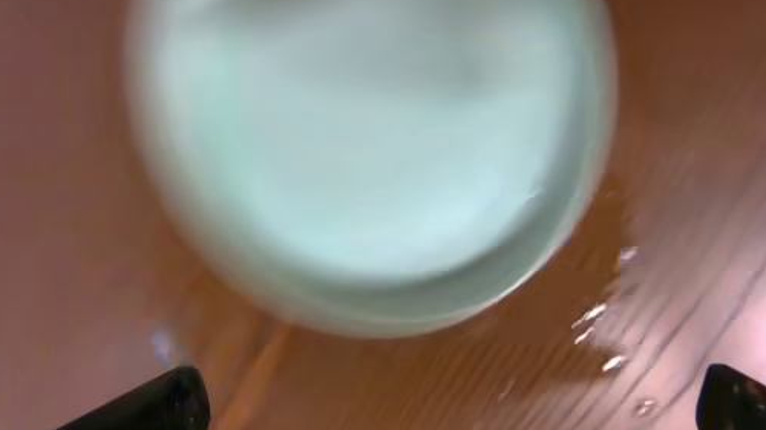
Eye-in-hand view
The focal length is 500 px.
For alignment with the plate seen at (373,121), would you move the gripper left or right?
It's left for the plate seen at (373,121).
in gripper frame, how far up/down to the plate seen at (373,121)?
The gripper should go 2.1 centimeters up.
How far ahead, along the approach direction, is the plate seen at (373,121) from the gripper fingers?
About 15.3 centimeters, forward only.
